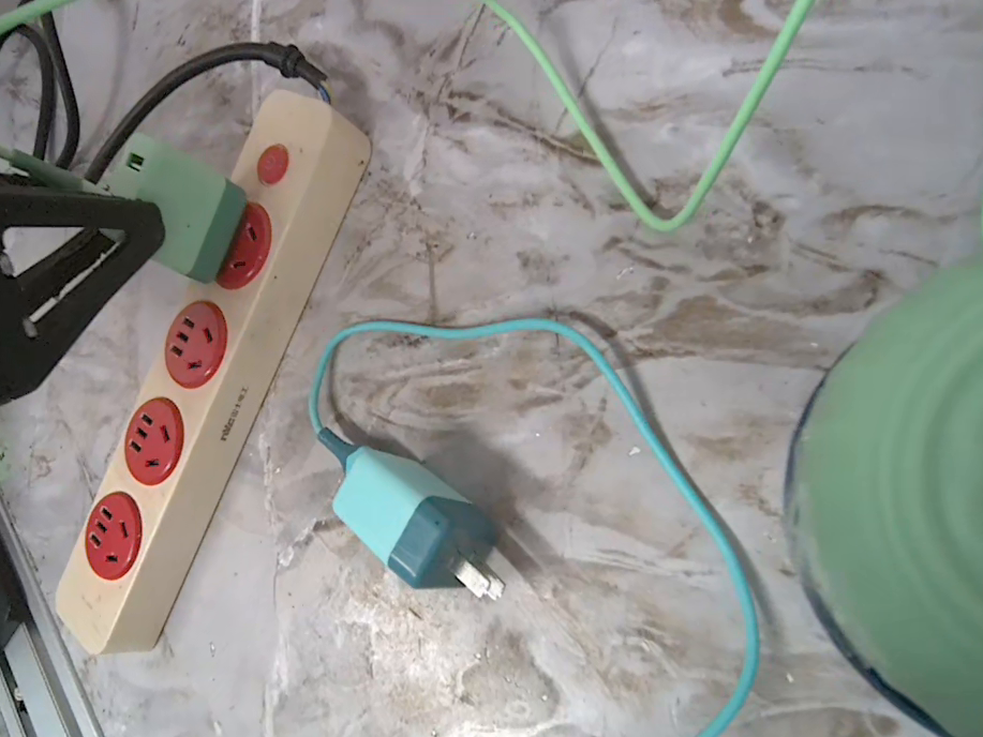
Question: A caption banner slides in from one edge of the photo. From which edge, bottom or top, must it come to cover the teal adapter located at x=415, y=519 before the green plug adapter located at x=190, y=220?
Answer: bottom

Question: Which way does the teal adapter located at x=415, y=519 slide in the picture if it's pulled toward the green plug adapter located at x=190, y=220, right or left?
Answer: left

Question: To have a horizontal scan of the image reach the green plug adapter located at x=190, y=220 only after the teal adapter located at x=415, y=519, should it begin at the left or right edge?
Answer: right

Question: If a printer prints this photo starting from its top edge, which of the power strip or the green plug adapter located at x=190, y=220 gets printed first?
Answer: the green plug adapter

Question: Would taping a card over the right half of the image leave the power strip mostly uncovered?
Answer: yes

